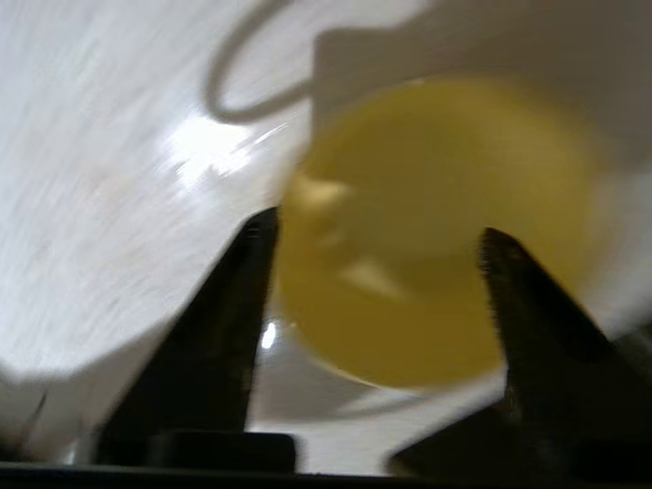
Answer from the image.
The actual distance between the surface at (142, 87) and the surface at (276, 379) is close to 6.4 inches.
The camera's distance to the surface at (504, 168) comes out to 7.3 inches.
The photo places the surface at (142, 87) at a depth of 7.1 inches.
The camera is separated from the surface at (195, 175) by 7.7 inches.
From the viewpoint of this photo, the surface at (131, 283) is 8.6 inches away.
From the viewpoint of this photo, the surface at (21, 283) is 8.6 inches away.
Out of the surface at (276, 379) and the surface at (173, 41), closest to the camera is the surface at (173, 41).
